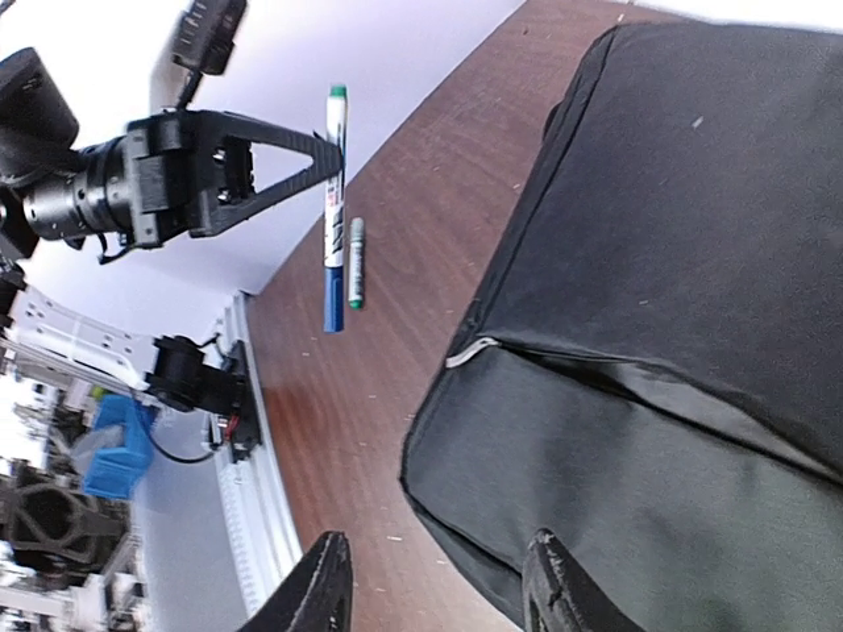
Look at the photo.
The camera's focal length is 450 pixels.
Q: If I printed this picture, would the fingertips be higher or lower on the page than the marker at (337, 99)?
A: Lower
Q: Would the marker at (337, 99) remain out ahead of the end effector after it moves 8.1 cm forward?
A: Yep
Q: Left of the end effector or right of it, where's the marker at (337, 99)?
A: Left
